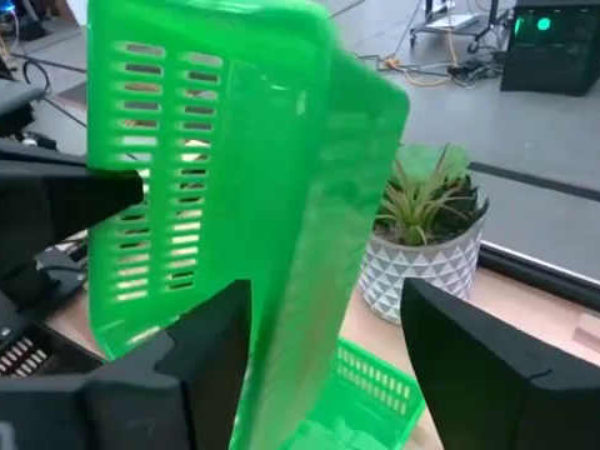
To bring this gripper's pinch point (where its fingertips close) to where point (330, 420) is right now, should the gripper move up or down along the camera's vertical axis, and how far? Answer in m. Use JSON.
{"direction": "down", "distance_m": 0.165}

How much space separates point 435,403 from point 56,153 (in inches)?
6.56

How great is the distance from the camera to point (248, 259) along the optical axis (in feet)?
0.647

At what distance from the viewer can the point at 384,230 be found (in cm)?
38.7

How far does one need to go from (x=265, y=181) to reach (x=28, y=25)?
528.5 centimetres

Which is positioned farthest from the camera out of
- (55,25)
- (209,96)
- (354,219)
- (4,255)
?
(55,25)

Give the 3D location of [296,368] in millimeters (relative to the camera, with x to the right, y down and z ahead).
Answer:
(-1, 45, 126)

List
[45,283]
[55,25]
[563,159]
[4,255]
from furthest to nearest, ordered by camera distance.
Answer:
1. [55,25]
2. [563,159]
3. [45,283]
4. [4,255]

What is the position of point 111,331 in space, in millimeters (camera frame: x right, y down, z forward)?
(-89, 50, 187)

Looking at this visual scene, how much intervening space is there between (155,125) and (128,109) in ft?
0.042

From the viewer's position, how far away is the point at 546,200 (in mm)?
1824

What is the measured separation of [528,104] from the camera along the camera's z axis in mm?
2480

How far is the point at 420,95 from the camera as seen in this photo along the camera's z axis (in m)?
2.823

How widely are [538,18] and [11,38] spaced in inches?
185.59

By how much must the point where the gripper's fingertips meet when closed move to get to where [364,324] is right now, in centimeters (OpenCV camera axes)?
(6.4, 9.4, 34.8)

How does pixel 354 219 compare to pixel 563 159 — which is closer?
pixel 354 219

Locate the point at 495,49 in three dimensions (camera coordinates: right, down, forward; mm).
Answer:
(1545, -1389, 3200)

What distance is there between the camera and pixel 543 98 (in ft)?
8.256

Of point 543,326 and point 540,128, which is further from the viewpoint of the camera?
point 540,128

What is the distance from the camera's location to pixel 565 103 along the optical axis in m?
2.423

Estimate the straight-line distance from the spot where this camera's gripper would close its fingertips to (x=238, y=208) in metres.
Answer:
0.096

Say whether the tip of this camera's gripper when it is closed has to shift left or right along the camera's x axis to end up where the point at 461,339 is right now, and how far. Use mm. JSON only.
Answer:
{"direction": "right", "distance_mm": 21}

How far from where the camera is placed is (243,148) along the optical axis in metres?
0.183

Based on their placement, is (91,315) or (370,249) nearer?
(91,315)

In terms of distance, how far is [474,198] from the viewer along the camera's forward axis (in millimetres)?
361

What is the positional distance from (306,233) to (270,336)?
0.030 metres

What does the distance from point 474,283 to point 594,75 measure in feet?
9.075
